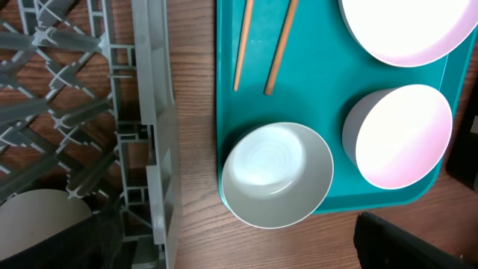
(1) left or right for the bowl at (278, 172)
(A) right (B) left
Solution: (A) right
(2) What left-right shift would put the TCP in line with the thin wooden stick at (278, 64)?
(A) 0.04 m left (B) 0.04 m right
Solution: (B) 0.04 m right
